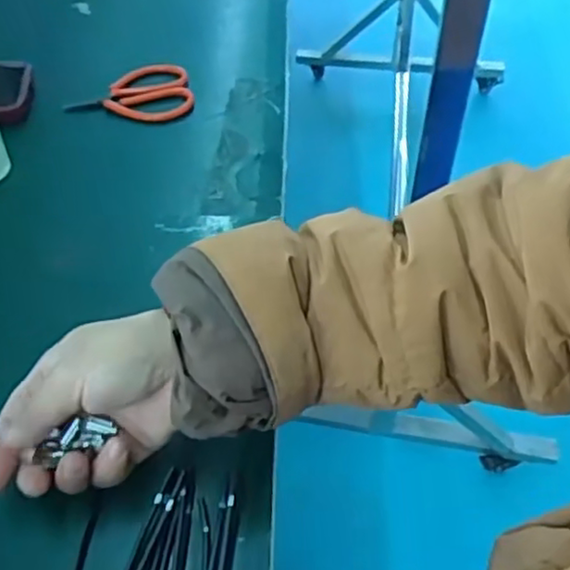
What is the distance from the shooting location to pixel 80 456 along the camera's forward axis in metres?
0.34

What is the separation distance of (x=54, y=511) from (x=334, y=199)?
186.2 cm

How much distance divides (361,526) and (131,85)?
30.87 inches

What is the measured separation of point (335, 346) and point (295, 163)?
1.82 meters

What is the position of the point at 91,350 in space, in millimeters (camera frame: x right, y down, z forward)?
(-95, 32, 321)

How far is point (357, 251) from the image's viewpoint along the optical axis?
33.0cm

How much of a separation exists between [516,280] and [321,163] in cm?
182.9

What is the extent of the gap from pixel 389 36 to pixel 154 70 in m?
1.32

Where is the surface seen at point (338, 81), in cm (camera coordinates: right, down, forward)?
(15.2, -58.2, 193.1)

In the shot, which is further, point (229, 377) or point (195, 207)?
point (195, 207)

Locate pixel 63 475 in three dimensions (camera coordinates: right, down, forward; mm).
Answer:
(-115, 99, 337)

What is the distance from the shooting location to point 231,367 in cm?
30.8

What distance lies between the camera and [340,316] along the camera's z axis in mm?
329

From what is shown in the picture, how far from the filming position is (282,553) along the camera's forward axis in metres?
1.07

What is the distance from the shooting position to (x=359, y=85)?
1928 millimetres

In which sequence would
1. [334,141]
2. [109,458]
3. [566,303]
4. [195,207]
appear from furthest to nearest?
1. [334,141]
2. [195,207]
3. [109,458]
4. [566,303]

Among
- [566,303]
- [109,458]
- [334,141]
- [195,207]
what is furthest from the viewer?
[334,141]

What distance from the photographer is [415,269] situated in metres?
0.31

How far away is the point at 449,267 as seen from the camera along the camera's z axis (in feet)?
1.02

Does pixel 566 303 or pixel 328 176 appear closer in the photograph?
pixel 566 303

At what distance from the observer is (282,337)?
31.2 centimetres

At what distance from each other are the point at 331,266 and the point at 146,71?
39.6cm

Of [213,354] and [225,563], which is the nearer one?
[213,354]
